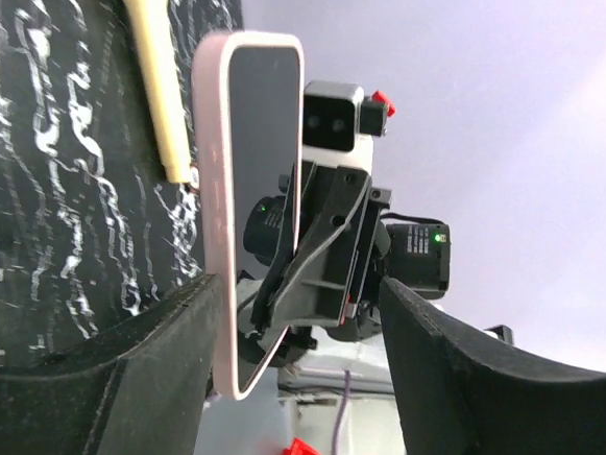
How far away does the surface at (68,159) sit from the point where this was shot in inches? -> 13.4 inches.
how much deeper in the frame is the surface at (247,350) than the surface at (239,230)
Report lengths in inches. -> 1.3 inches.
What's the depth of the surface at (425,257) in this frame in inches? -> 12.6 inches.
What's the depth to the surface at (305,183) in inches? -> 10.6 inches.
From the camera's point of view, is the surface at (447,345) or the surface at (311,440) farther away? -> The surface at (311,440).
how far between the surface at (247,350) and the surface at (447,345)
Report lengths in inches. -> 4.5 inches.
